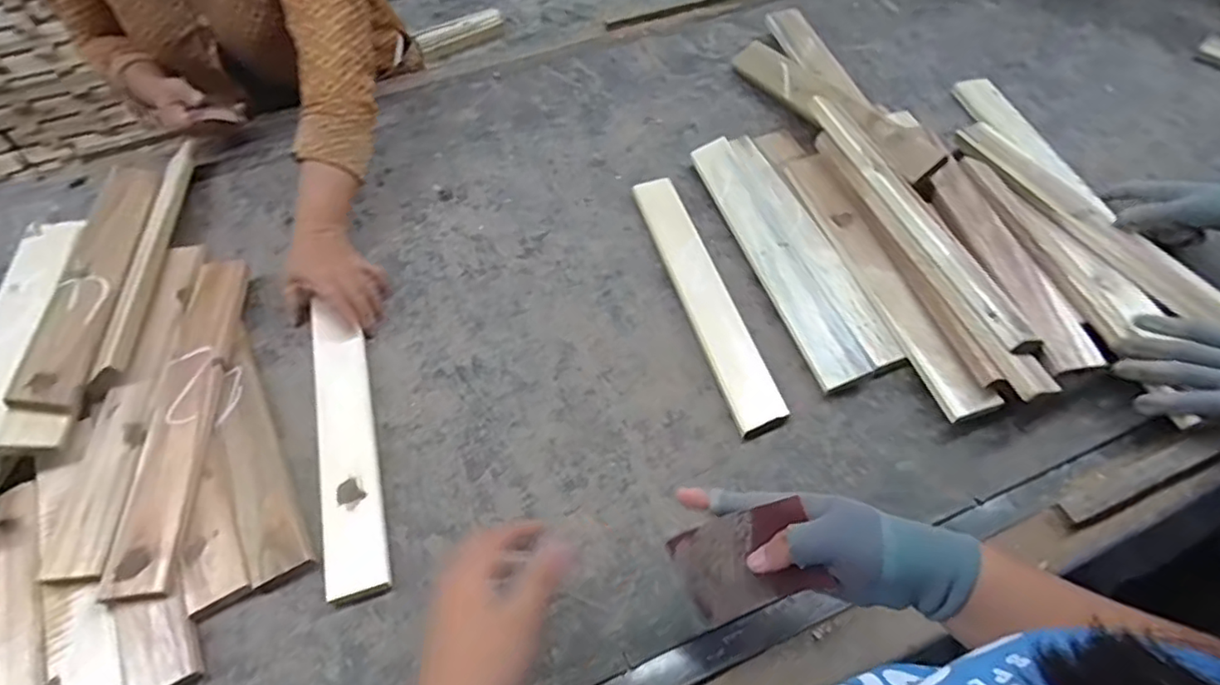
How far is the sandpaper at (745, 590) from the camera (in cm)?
42.9
